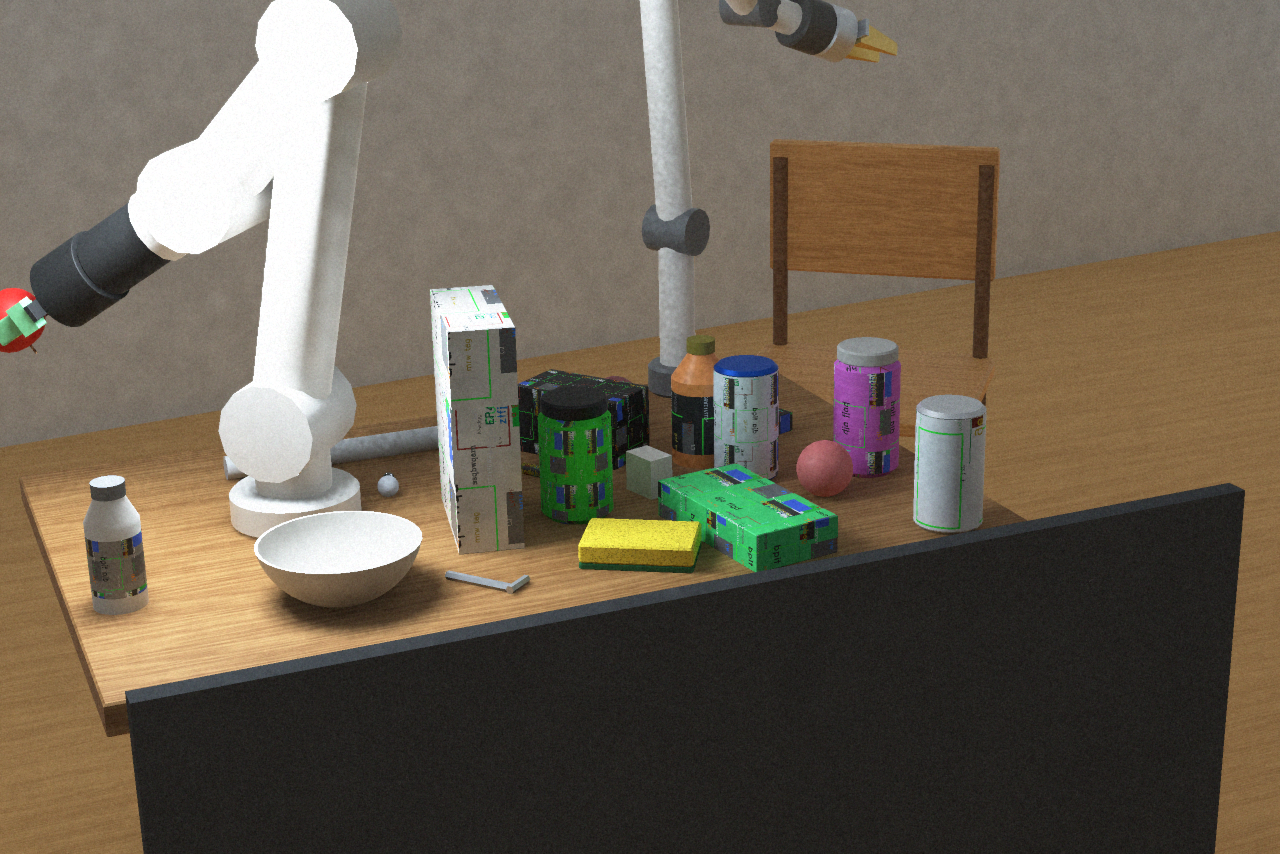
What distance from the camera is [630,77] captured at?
5.227 metres

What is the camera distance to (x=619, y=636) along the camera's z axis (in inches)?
56.44

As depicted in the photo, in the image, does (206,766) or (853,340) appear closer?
(206,766)

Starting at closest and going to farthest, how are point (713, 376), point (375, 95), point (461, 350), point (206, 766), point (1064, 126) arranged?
point (206, 766)
point (461, 350)
point (713, 376)
point (375, 95)
point (1064, 126)

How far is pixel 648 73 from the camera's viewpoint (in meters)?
2.186

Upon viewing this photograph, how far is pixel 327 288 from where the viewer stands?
6.076ft

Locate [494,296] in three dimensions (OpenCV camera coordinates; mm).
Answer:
(-140, -126, 1908)

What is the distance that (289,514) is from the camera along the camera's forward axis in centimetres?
189.4

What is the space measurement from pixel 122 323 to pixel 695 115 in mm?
1625

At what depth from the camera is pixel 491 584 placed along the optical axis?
1.786 metres

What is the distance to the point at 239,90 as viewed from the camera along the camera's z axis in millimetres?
1810

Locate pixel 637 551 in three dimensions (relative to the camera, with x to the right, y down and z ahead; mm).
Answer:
(-2, 114, 1813)

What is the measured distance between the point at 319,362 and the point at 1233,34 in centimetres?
494.8

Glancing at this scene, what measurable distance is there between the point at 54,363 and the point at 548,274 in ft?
4.279

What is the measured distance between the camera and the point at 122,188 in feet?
15.339

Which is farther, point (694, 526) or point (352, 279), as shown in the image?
point (352, 279)

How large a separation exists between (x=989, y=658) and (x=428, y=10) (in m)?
3.641

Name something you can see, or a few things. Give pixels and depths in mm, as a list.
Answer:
- sponge (640, 545): 1815 mm
- bulb (388, 485): 2005 mm
